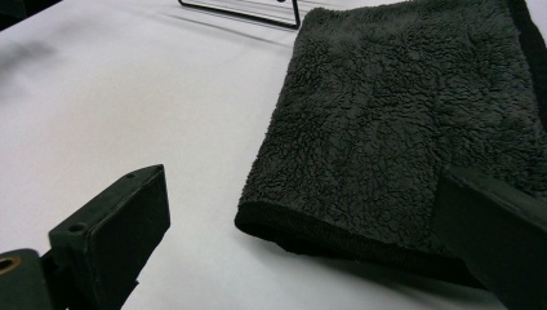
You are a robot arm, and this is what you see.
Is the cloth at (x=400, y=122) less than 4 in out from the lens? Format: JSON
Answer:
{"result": false}
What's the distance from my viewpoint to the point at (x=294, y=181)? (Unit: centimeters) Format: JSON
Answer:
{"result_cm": 14}
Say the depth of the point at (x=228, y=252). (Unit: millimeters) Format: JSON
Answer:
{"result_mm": 145}
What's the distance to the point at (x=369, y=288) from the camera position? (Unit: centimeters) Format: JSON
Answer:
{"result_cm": 12}
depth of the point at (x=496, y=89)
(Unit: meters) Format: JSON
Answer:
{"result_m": 0.15}
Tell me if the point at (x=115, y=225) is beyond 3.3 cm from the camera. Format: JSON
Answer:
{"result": true}
